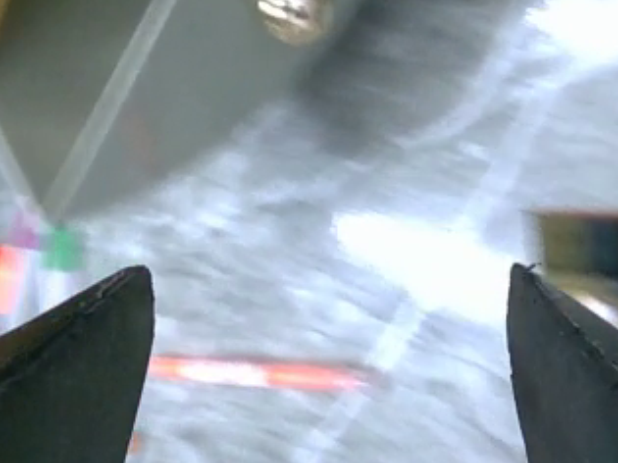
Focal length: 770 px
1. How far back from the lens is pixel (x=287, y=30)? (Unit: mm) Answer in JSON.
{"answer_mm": 223}
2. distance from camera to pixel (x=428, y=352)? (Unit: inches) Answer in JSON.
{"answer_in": 10.9}
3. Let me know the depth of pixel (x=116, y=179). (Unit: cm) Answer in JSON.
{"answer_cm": 25.7}
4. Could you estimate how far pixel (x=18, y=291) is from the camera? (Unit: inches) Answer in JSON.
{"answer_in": 18.3}
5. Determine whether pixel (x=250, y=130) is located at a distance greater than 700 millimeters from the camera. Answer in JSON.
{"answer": false}
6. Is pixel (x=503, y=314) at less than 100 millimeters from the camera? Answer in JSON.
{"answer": false}
